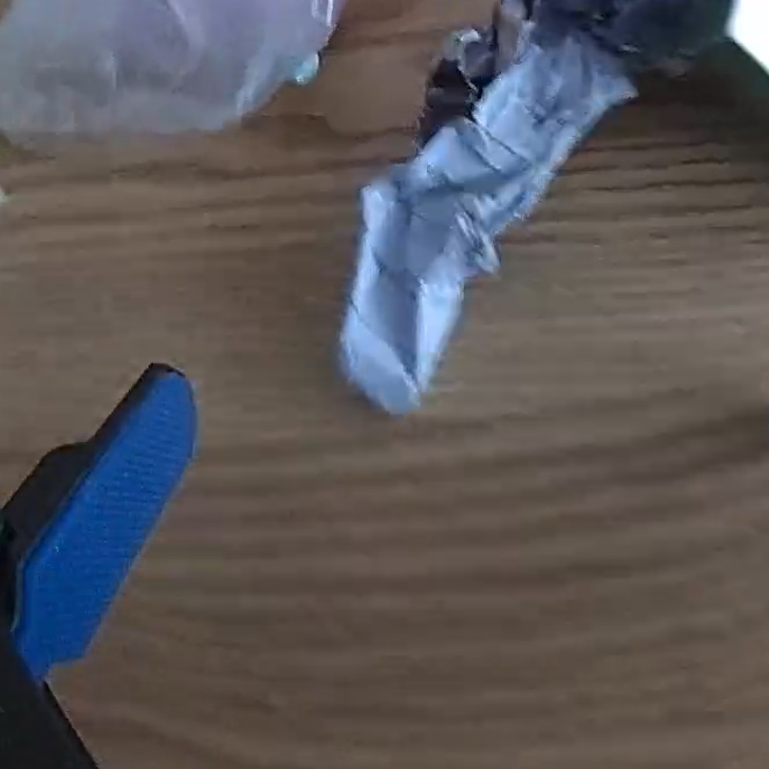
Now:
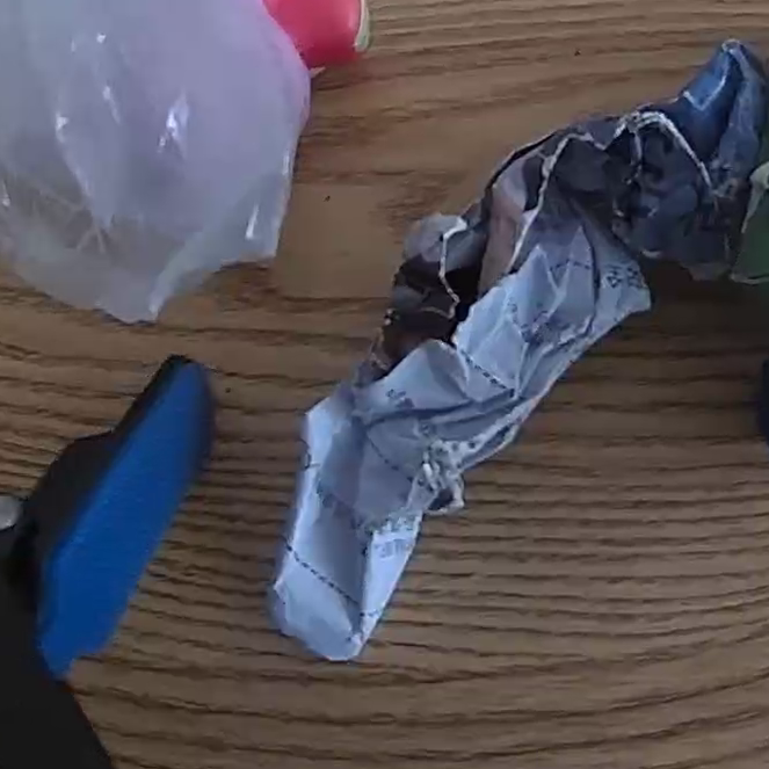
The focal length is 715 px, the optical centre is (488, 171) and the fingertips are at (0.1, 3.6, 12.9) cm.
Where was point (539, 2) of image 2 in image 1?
out of view
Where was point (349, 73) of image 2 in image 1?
out of view
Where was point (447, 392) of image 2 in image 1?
[473, 163]
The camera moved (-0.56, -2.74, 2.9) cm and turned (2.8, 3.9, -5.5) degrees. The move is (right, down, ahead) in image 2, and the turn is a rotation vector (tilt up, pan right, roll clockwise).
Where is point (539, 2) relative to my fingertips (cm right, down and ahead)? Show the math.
Match in image 1: out of view, so can't triangulate
Depth by eye ≈ 17.4 cm
Right of the camera = (x − centre x) × depth / focal length = (539 − 488) × 17.4 / 715 = 1.2 cm
Down from the camera = (y − centre y) × depth / focal length = (2 − 171) × 17.4 / 715 = -4.1 cm
Offset = (right, down, depth) − fingertips = (1.2, -4.1, 17.4) − (0.1, 3.6, 12.9) = (1.1, -7.7, 4.5) cm
Is that point where the fingertips would close? no
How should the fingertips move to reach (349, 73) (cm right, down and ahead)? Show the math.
Match in image 1: out of view, so can't triangulate
Depth by eye ≈ 16.0 cm
Right of the camera = (x − centre x) × depth / focal length = (349 − 488) × 16.0 / 715 = -3.1 cm
Down from the camera = (y − centre y) × depth / focal length = (73 − 171) × 16.0 / 715 = -2.2 cm
Offset = (right, down, depth) − fingertips = (-3.1, -2.2, 16.0) − (0.1, 3.6, 12.9) = (-3.2, -5.8, 3.1) cm
Is that point where the fingertips would close? no
